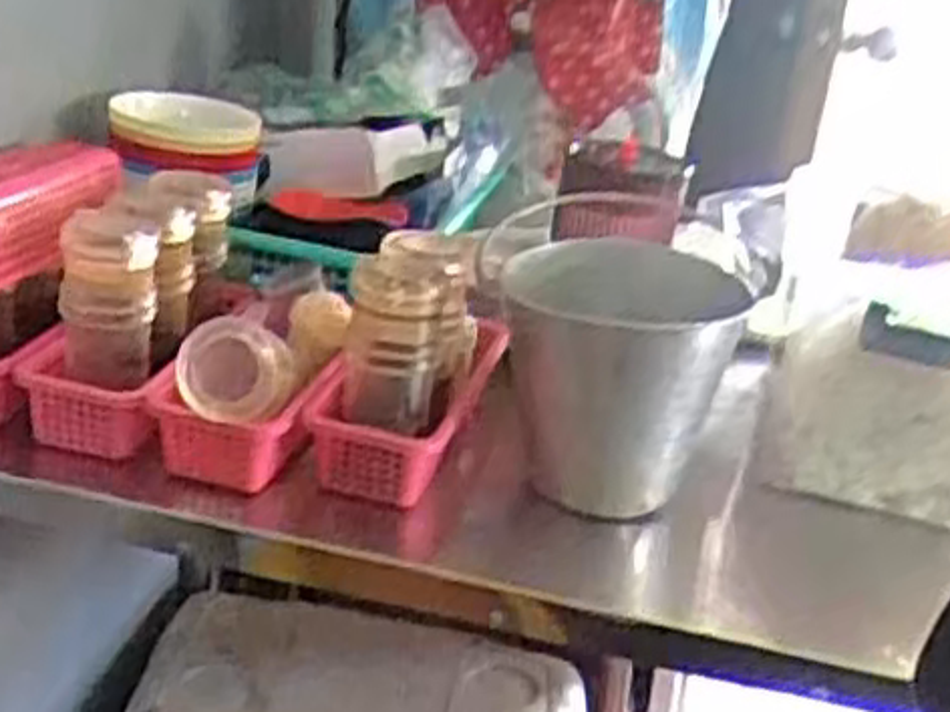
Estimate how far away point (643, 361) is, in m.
0.740
